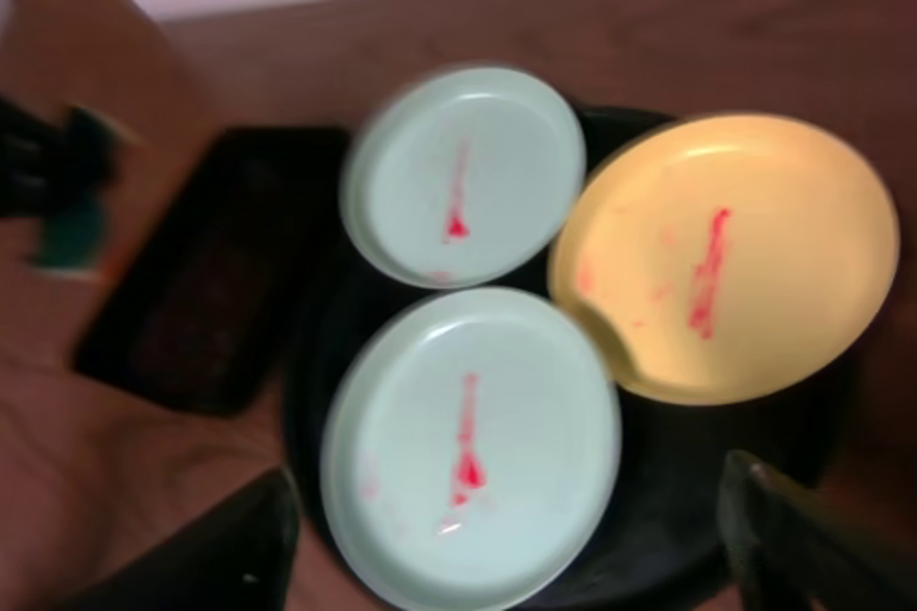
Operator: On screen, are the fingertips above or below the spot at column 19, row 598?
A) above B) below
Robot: A
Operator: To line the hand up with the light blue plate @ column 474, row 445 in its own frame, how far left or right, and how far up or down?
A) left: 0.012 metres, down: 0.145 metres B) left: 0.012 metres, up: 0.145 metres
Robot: A
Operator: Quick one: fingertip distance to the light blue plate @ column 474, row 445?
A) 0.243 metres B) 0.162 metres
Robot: A
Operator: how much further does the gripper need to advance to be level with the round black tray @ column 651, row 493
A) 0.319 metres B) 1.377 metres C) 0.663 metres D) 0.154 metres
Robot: D
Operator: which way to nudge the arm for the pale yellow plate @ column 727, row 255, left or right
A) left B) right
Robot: B
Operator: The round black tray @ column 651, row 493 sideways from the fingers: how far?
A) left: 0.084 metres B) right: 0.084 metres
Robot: B
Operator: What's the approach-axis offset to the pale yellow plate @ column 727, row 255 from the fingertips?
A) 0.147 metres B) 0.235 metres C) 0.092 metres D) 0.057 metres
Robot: B
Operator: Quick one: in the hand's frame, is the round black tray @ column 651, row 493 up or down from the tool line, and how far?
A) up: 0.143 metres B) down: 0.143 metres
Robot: B
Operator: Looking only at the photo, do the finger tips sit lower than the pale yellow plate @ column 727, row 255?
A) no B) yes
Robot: B
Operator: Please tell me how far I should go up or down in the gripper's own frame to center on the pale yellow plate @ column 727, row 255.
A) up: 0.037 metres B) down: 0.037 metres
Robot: B
